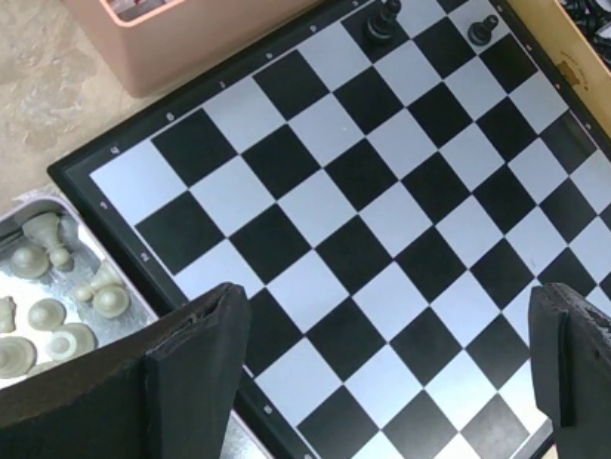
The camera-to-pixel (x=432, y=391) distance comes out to 0.345 m.
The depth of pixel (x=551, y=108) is 0.385 m.
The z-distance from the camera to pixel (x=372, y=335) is 0.344 m.
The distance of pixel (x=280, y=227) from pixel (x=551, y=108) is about 0.190 m.
